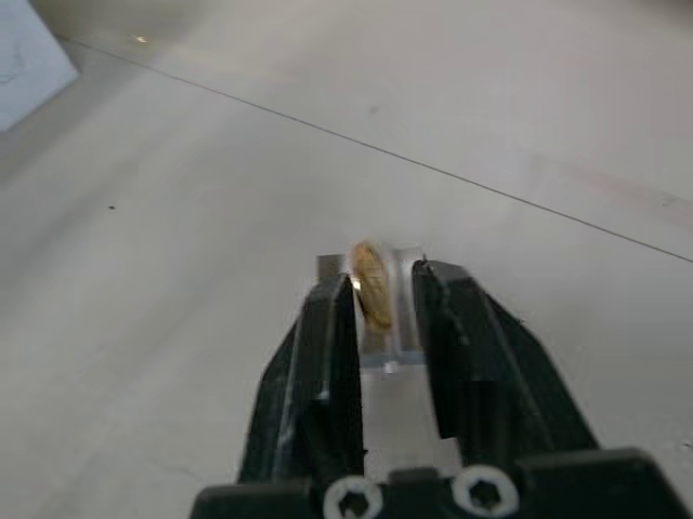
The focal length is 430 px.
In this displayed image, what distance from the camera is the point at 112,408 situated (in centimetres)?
10.9

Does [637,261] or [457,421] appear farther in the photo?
[637,261]

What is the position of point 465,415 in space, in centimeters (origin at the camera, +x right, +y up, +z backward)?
(2.0, -2.5, -6.7)

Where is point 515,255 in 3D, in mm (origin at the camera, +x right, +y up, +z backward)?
(53, 1, -129)

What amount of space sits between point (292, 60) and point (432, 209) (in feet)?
0.31

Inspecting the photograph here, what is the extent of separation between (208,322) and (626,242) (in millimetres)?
129

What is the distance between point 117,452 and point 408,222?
4.00 inches

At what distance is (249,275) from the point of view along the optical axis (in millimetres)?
126

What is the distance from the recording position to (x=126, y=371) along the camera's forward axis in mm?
114

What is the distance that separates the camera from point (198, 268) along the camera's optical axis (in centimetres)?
12.8

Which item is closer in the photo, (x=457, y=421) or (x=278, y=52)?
(x=457, y=421)

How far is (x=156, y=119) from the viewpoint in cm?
16.4

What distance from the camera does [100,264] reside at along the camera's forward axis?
131 mm

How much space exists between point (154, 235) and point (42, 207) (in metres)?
0.04

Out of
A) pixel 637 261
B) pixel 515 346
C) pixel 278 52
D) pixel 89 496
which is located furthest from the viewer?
pixel 278 52

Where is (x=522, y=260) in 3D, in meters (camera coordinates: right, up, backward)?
(0.055, 0.000, -0.128)

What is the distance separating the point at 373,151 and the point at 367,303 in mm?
72

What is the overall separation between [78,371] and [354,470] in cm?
8.6

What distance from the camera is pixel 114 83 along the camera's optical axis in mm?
175

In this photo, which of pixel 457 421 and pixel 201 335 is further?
pixel 201 335

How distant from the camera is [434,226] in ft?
0.44

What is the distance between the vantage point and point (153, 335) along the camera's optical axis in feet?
0.39

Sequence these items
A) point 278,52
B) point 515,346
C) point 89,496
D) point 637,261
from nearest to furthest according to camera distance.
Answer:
point 515,346 → point 89,496 → point 637,261 → point 278,52
